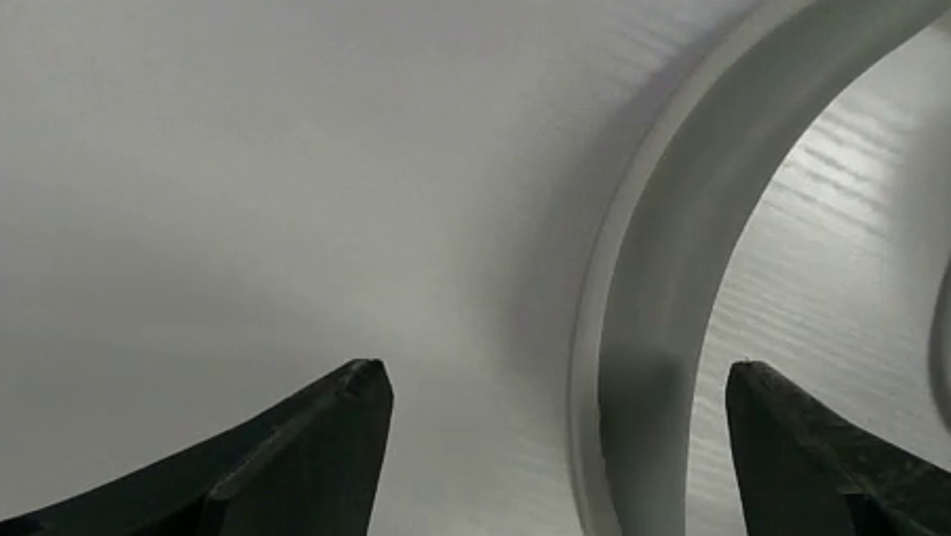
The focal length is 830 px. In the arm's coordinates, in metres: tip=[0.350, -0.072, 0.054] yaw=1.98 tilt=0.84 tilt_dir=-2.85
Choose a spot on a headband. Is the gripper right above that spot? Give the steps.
Headband: pixel (648, 340)
Where the gripper would land: (536, 346)
Error right in the picture ≈ 0.021 m
Error up in the picture ≈ 0.003 m
Picture right, in the arm's axes = (cos(yaw), sin(yaw)) = (cos(1.98), sin(1.98)) = (-0.398, 0.917)
Picture up, in the arm's axes = (-sin(yaw), cos(yaw)) = (-0.917, -0.398)
Move = error right * picture right + error up * picture up = 0.021 * (-0.398, 0.917) + 0.003 * (-0.917, -0.398) = (-0.011, 0.018) m
Goal = tip + move = (0.350, -0.072) + (-0.011, 0.018) = (0.339, -0.054) m
Distance to move = sqrt((-0.011)^2 + 0.018^2) = 0.021 m
Lined up (within 0.02 m)? 0.021 >= 0.02, so no
